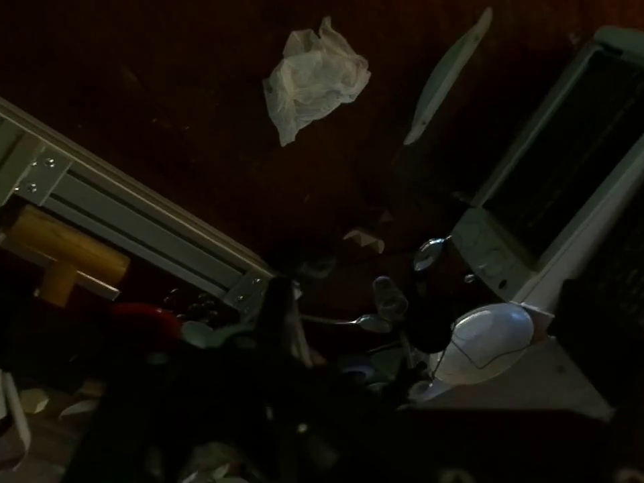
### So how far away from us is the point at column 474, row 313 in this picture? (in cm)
Roughly 90.4 centimetres from the viewpoint.

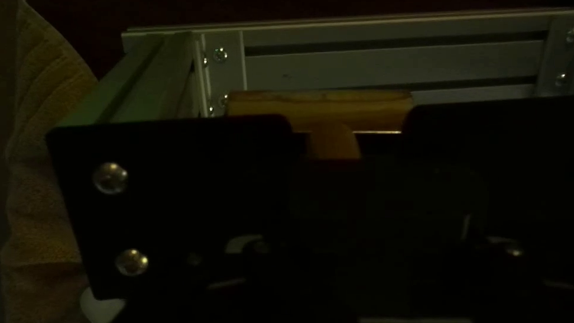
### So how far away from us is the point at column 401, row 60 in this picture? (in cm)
Roughly 39.6 centimetres from the viewpoint.

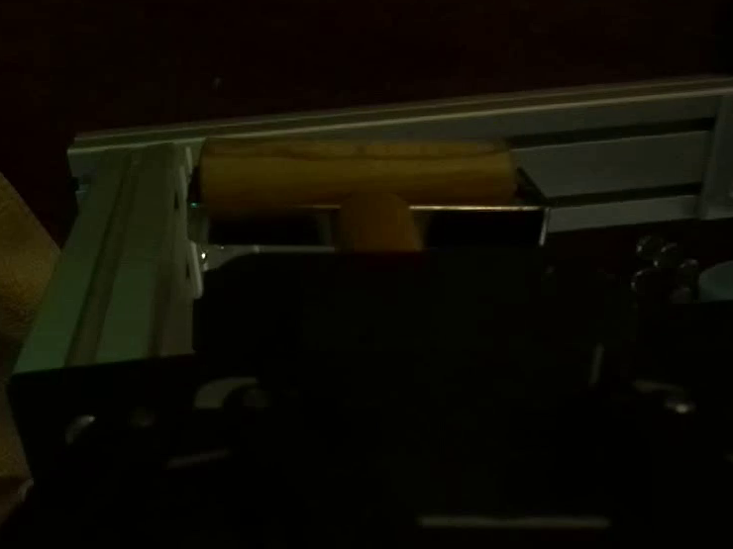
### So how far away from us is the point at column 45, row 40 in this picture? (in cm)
Roughly 39.4 centimetres from the viewpoint.

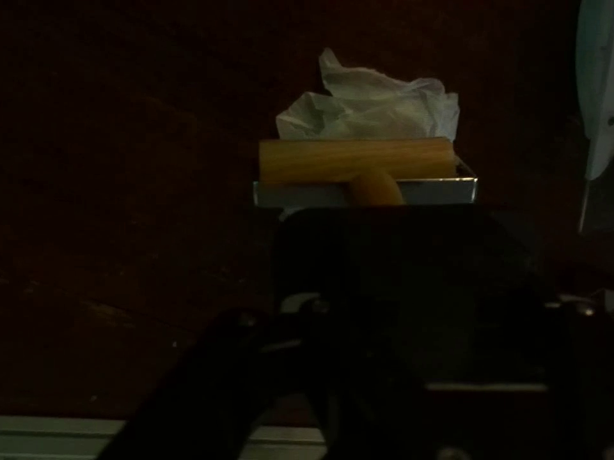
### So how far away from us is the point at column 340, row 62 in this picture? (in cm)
Roughly 29.4 centimetres from the viewpoint.

